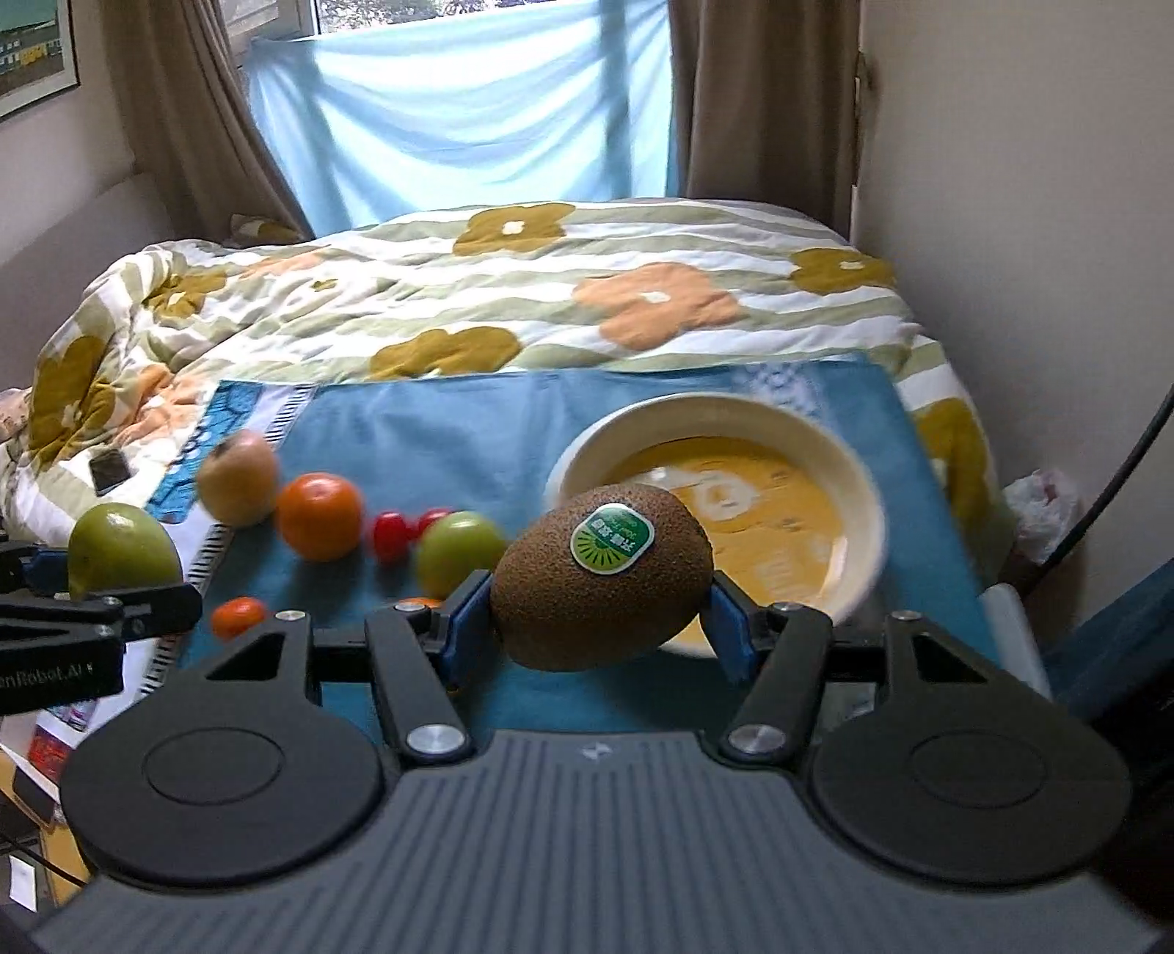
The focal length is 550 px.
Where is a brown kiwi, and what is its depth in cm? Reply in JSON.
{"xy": [564, 617], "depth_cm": 12.0}
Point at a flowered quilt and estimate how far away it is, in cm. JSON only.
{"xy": [658, 282], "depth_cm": 97.2}
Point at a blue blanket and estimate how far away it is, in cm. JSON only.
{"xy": [478, 442], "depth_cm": 41.6}
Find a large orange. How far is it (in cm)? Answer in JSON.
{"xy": [320, 508], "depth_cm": 31.4}
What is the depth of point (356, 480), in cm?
39.5
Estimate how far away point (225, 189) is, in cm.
138.0
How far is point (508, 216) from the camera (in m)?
1.240
